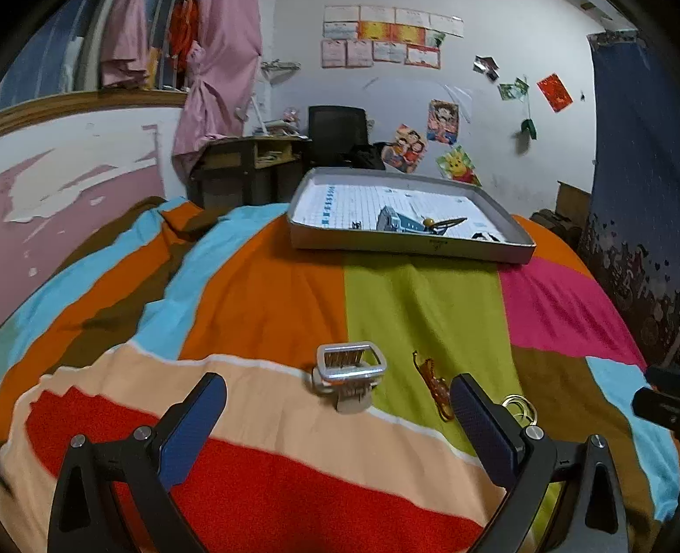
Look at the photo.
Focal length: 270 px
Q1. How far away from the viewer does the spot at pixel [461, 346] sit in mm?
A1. 259 mm

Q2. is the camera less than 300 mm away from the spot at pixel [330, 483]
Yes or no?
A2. yes

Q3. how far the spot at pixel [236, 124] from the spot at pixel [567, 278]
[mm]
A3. 1724 mm

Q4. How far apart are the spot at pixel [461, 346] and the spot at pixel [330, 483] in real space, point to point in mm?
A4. 190 mm

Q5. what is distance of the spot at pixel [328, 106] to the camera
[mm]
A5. 1733 mm

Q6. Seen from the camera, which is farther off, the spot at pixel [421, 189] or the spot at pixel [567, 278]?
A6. the spot at pixel [421, 189]

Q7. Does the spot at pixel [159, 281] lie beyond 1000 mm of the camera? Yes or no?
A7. no

